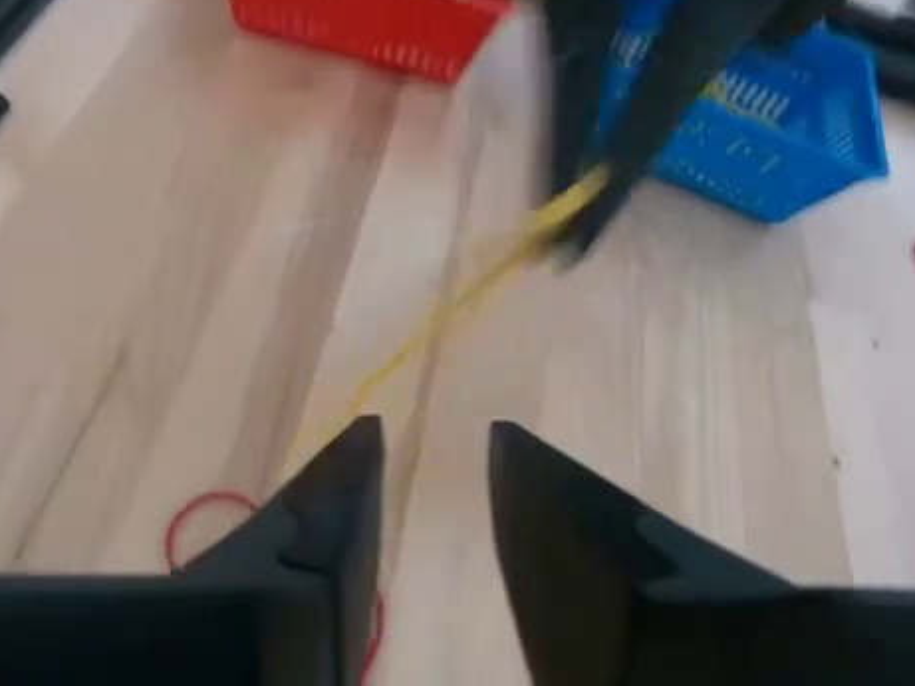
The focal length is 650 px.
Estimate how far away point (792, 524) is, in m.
0.269
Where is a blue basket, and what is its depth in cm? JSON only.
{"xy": [777, 143], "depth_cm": 30.8}
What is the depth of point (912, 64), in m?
0.453
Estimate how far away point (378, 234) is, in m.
0.295
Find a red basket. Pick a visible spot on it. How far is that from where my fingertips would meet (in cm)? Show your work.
Where the fingertips would meet: at (444, 443), depth: about 10.9 cm
Red basket: at (405, 20), depth: about 32.3 cm
Forward = object depth - fingertip depth = 32.3 - 10.9 = 21.4 cm
Right of the fingertips: about 0.2 cm
Down from the fingertips: about -17.6 cm
Straight-line distance = sqrt(forward^2 + right^2 + down^2) = sqrt(21.4^2 + 0.2^2 + (-17.6)^2) = 27.7 cm
